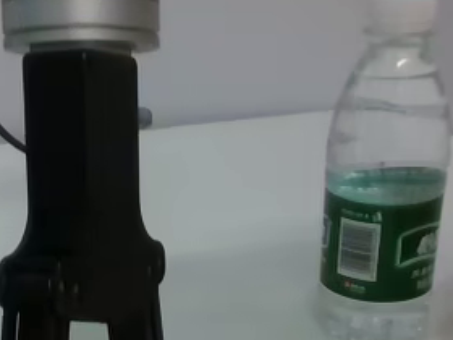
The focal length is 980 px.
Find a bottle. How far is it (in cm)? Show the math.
Position in the image: (389, 130)
Opposite edges: (328, 161), (446, 169)
Size in pixels = sqrt((446 - 328)**2 + (169 - 161)**2) = 118 px
Actual size ~ 5.7 cm
Depth = focal length * actual size / size in pixels = 980 * 5.7 / 118 = 47.3 cm
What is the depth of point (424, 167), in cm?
48.4
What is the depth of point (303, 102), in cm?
94.3
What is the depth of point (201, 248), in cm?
65.8
